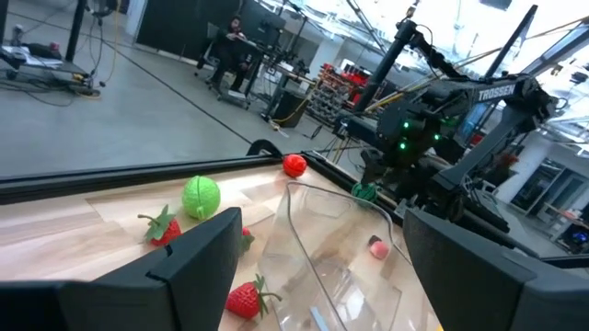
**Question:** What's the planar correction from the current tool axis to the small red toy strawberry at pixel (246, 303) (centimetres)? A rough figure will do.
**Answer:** Left: 6 centimetres, down: 14 centimetres.

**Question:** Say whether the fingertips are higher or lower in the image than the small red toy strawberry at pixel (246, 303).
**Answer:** Higher.

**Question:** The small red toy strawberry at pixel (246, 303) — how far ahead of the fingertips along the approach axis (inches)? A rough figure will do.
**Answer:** About 4 inches.

